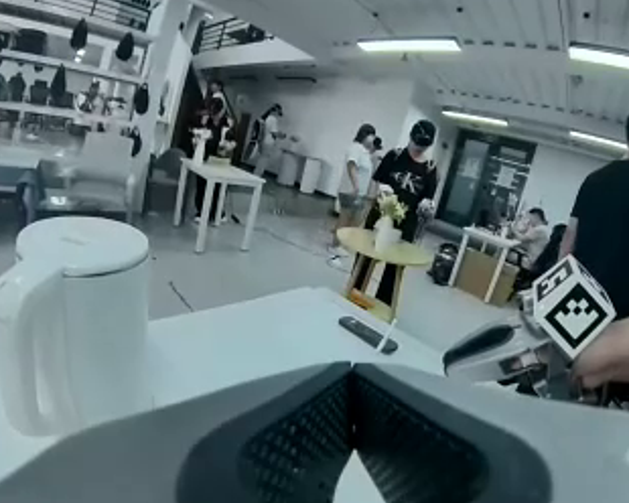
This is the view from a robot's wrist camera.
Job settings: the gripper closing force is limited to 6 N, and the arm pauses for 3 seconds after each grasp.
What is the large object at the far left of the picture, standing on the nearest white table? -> A white kettle
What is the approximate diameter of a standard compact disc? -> A standard compact disc is approximately 12 centimetres in diameter.
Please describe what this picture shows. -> The picture shows a gripper's view across a white table in a bright, open room, where several people stand or sit near other tables, some of which hold flowers.
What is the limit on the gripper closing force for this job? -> 6 N
Distance of point (210, 386) relative to point (108, 293)? -> 0.3m.
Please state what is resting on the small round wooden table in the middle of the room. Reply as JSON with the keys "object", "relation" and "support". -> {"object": "vase of flowers", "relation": "on", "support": "round wooden table"}
Any idea how far the white kettle at (70, 321) is from point (441, 86)? -> 5.3m.
